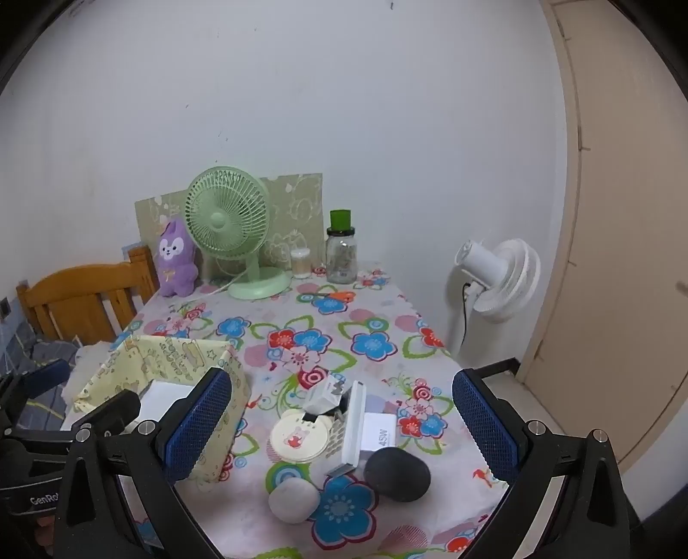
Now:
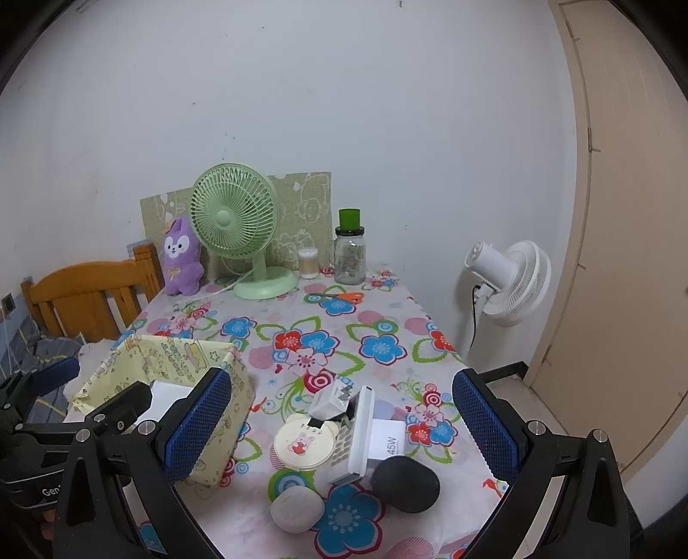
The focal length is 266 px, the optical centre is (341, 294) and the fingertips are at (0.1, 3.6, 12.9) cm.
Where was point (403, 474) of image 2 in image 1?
[395, 464]
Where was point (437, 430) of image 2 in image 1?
[427, 423]
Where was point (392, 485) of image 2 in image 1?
[385, 475]
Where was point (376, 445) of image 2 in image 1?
[368, 437]
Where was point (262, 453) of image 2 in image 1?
[259, 448]
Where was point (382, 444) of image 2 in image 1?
[374, 436]
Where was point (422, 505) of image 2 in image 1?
[414, 494]
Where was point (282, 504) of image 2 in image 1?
[279, 495]
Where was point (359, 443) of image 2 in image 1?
[351, 436]
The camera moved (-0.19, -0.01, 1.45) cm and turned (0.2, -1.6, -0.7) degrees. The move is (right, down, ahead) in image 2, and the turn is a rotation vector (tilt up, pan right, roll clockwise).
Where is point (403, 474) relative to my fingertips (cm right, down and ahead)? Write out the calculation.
Match in image 1: (395, 464)
Lens distortion: too large to triangulate
Depth ≈ 21.3 cm
Right of the camera ≈ 6.1 cm
Down from the camera ≈ 17.7 cm
Offset = (right, down, depth) - fingertips = (6.1, 17.7, 21.3) - (0.1, 3.6, 12.9) = (6.0, 14.1, 8.4) cm
Is that point where the fingertips would close? no
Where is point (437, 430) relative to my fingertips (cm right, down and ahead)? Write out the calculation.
Match in image 1: (427, 423)
Lens distortion: too large to triangulate
Depth ≈ 28.5 cm
Right of the camera ≈ 12.0 cm
Down from the camera ≈ 17.0 cm
Offset = (right, down, depth) - fingertips = (12.0, 17.0, 28.5) - (0.1, 3.6, 12.9) = (11.9, 13.4, 15.6) cm
Is that point where the fingertips would close? no
